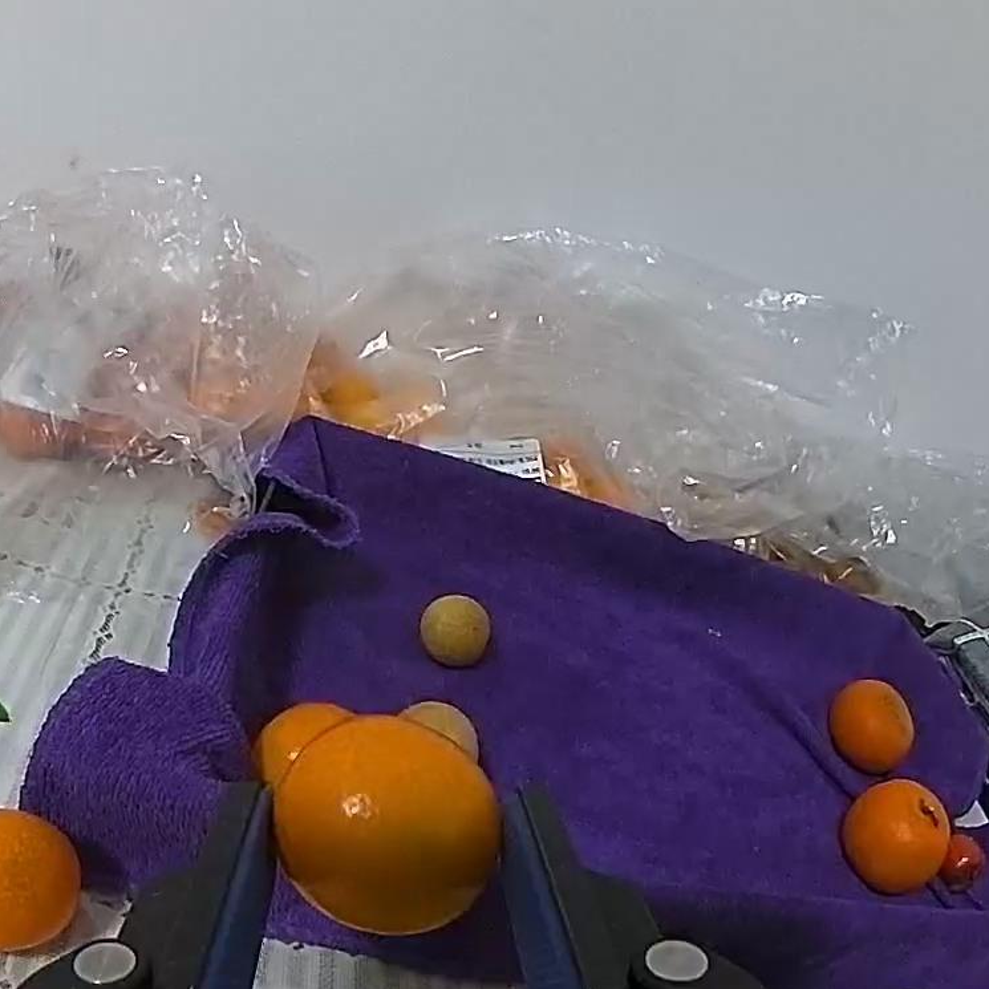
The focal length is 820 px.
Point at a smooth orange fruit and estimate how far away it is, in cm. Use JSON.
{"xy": [388, 848], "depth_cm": 10.5}
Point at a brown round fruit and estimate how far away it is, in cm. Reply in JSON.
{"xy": [454, 629], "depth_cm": 27.2}
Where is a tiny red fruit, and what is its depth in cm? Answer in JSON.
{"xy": [961, 858], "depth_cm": 24.7}
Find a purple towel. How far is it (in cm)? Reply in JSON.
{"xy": [667, 609], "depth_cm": 35.5}
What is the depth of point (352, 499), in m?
0.333
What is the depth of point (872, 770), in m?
0.295
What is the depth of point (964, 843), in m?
0.251
